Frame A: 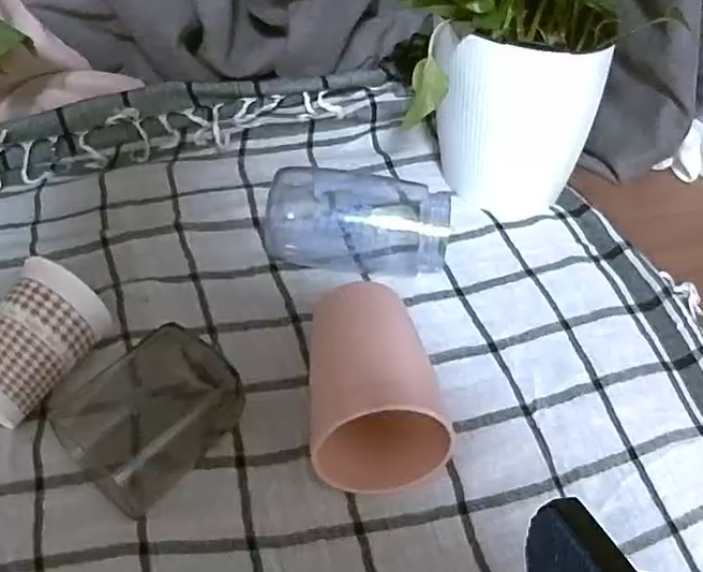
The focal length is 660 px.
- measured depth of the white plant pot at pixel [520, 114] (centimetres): 45.9
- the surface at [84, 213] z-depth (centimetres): 52.6
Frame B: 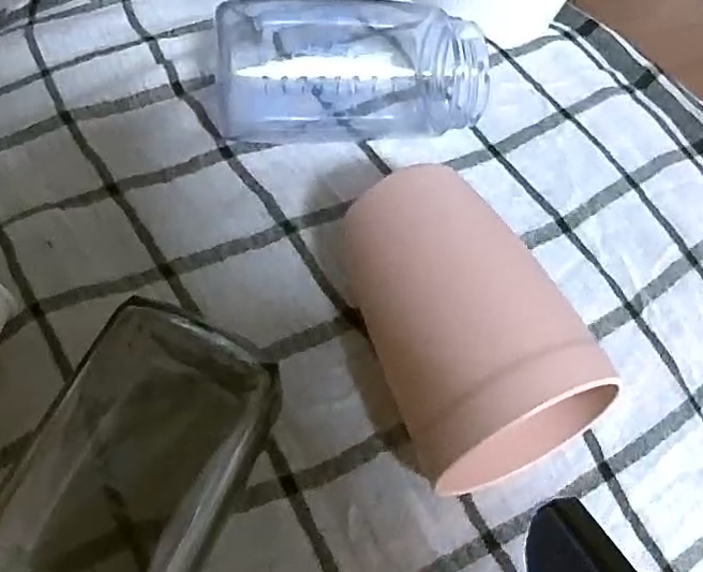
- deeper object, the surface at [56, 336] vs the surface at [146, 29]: surface at [146, 29]
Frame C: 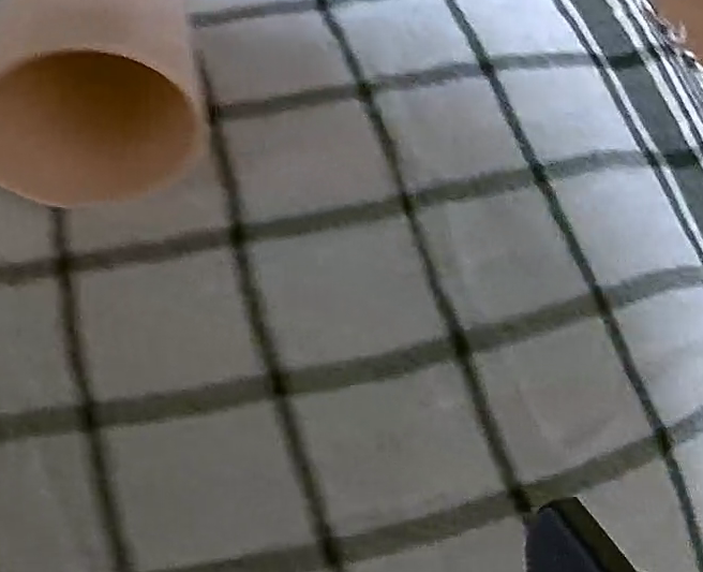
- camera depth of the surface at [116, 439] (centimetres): 18.4
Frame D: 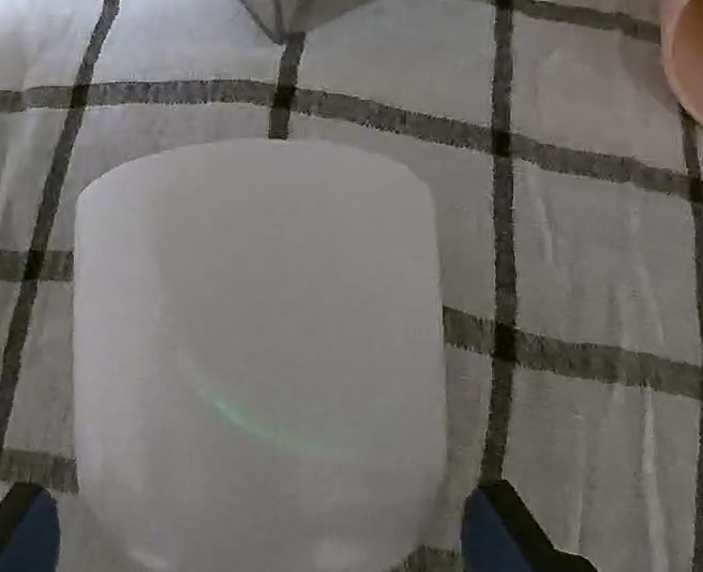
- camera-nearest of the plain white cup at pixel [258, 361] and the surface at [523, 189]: plain white cup at pixel [258, 361]
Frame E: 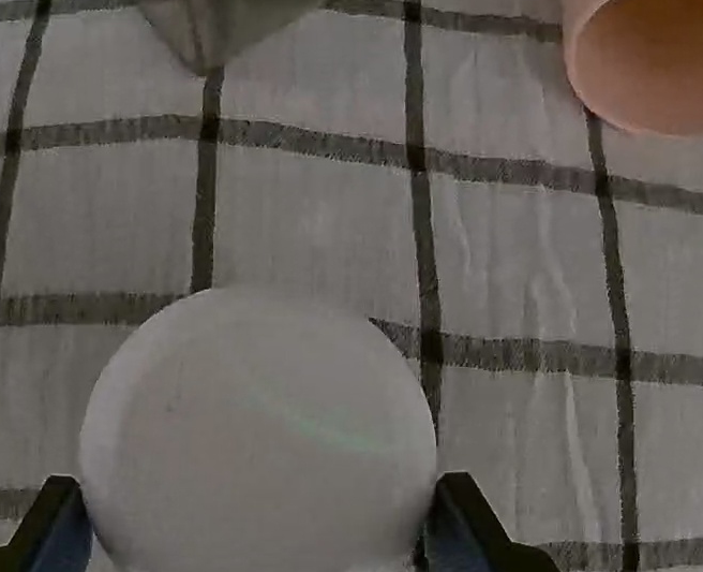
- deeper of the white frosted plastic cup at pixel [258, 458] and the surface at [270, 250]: surface at [270, 250]
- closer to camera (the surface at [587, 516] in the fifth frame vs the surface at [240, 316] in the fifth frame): surface at [240, 316] in the fifth frame
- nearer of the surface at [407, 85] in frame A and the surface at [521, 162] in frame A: surface at [521, 162] in frame A
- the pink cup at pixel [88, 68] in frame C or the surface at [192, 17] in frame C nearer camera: pink cup at pixel [88, 68] in frame C
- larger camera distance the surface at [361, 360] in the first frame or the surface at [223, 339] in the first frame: surface at [223, 339] in the first frame
